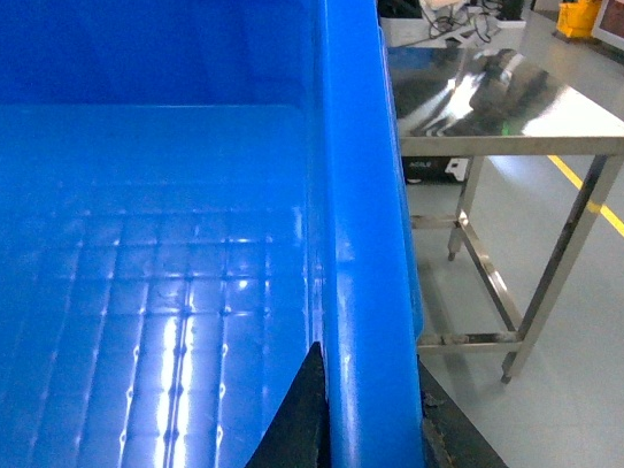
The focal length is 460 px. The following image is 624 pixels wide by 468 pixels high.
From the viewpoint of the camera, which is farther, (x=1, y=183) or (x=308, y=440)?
(x=1, y=183)

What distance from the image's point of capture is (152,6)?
24.3 centimetres

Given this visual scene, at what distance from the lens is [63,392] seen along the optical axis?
0.231m

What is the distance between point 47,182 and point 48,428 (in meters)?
0.149

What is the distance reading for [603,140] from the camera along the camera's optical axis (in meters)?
0.870

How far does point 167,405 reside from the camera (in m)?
0.228

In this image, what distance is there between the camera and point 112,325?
248 mm

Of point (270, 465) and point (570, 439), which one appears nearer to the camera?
point (270, 465)

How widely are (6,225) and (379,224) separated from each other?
267 mm

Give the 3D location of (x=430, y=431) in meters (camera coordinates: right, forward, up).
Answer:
(0.019, 0.075, -0.033)

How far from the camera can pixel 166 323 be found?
9.80 inches

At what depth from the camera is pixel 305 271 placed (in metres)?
0.262

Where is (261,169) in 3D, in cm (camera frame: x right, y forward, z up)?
(-3.2, 29.4, 4.0)

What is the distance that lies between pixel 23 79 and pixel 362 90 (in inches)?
10.95

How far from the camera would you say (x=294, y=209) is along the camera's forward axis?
0.924ft

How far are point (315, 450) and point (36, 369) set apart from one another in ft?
0.730

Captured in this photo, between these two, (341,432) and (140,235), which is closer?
(341,432)
